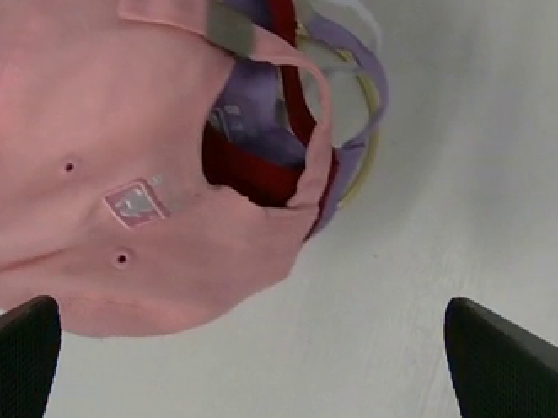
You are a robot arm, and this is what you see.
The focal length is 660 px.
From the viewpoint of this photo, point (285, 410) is 0.481 m away.
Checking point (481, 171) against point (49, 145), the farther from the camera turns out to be point (481, 171).
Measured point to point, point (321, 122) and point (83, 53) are 0.098 m apart.
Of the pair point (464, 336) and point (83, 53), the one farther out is point (83, 53).
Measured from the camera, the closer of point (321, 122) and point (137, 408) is point (321, 122).
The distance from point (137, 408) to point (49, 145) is 0.351 m.
